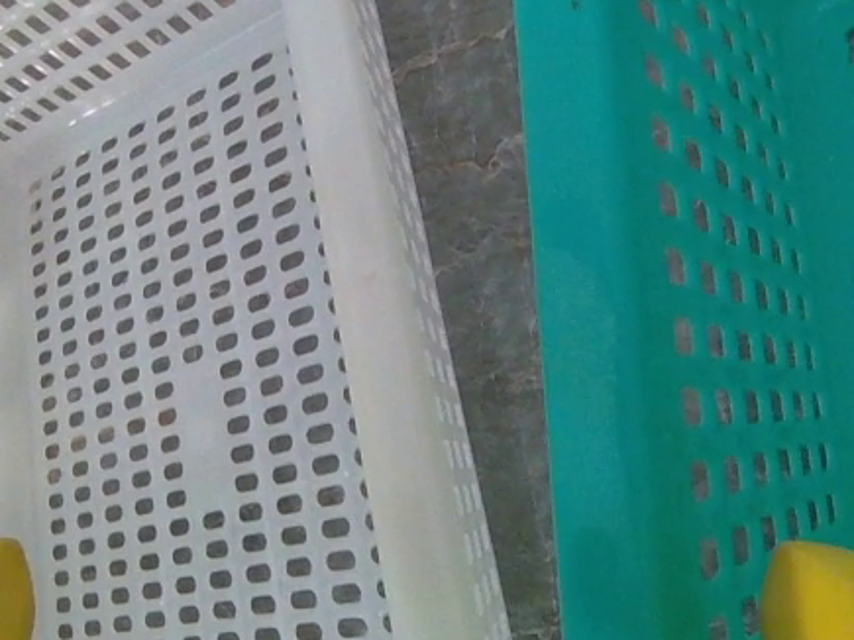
Align with the teal basket at (768, 10): left or right? Hmm, right.
How far should you strafe to line up with the white basket at (97, 309) (cm)? Roughly is fine. Maybe 12 centimetres to the left.
What's the along-axis gap between the gripper tips and the teal basket at (768, 10) (cm)? Roughly is fine. 13 centimetres forward.
